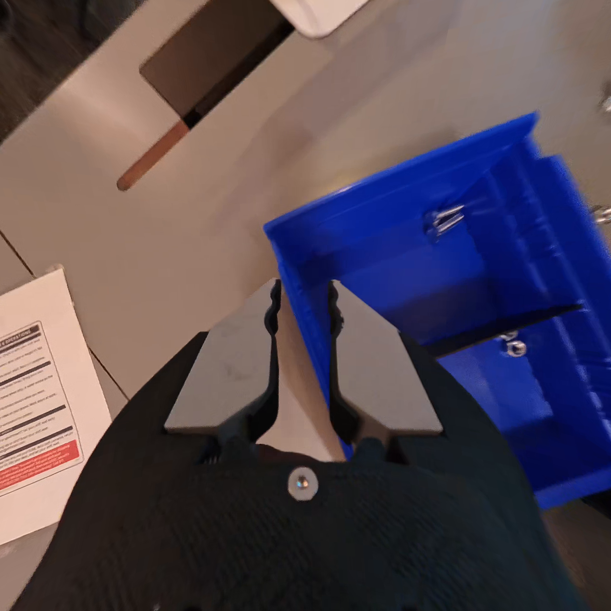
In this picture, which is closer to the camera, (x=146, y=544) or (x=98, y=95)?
(x=146, y=544)

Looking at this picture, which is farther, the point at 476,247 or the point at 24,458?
the point at 24,458

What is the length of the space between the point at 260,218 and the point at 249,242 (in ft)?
0.105

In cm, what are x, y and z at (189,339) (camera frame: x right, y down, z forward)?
(-13.7, 3.9, 30.1)

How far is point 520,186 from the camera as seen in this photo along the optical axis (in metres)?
0.206

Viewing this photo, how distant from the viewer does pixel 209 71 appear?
0.322 meters

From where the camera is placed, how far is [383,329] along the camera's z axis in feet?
0.313

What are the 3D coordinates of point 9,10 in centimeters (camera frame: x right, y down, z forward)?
(-145.5, -144.8, 125.8)

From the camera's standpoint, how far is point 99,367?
308 millimetres

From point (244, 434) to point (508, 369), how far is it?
0.302 metres

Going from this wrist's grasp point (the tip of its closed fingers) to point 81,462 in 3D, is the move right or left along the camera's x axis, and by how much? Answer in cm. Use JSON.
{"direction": "left", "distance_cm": 26.1}

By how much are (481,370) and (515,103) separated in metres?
0.297

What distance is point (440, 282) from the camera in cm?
27.7

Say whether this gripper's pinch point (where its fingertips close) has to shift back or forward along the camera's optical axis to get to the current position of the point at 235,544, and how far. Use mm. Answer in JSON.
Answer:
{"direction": "back", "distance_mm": 110}

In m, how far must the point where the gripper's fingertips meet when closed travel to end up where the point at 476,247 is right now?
0.226

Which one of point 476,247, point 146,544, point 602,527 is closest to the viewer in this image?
point 146,544

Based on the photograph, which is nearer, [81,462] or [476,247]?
[476,247]

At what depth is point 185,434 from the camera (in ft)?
0.204

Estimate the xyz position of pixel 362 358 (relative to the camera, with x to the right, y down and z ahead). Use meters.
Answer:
(0.019, 0.017, 0.083)

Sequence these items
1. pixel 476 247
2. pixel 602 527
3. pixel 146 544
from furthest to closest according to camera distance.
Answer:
pixel 602 527 → pixel 476 247 → pixel 146 544

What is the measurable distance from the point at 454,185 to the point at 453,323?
0.136m

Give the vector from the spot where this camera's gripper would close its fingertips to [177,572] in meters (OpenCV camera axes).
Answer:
(-0.019, 0.056, -0.113)

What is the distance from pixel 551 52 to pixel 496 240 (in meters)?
0.239

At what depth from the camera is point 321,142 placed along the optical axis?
30.3 cm

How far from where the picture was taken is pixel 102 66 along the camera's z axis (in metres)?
0.337

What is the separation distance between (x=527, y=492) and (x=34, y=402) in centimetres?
46.1

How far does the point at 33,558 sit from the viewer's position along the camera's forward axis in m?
0.297
